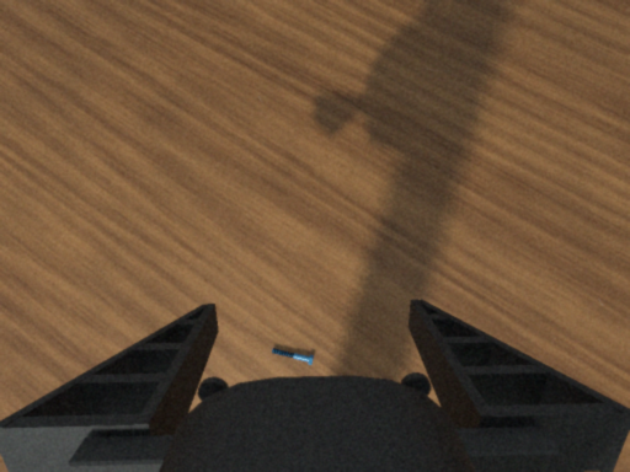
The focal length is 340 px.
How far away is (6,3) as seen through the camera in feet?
1.141

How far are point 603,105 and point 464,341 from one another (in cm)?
30.5

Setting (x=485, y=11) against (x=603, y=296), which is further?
(x=485, y=11)

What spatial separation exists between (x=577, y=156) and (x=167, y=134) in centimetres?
34.2

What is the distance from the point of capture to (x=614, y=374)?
0.241 m

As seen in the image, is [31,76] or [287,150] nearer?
[287,150]

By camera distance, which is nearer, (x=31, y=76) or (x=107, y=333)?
(x=107, y=333)

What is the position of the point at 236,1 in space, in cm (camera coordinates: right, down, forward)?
(-7.5, -22.4, 32.9)

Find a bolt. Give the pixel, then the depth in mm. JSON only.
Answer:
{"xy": [294, 355], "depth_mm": 254}

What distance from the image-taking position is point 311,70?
30.8 cm

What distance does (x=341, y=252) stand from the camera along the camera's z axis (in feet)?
0.893

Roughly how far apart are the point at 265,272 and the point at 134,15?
284 millimetres

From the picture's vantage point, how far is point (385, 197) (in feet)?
0.916

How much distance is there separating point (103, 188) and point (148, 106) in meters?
0.084

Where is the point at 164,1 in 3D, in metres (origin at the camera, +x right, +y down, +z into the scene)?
(-0.146, -0.228, 0.334)

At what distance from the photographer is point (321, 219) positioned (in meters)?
0.279

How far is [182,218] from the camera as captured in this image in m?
0.287

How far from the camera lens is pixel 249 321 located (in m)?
0.266
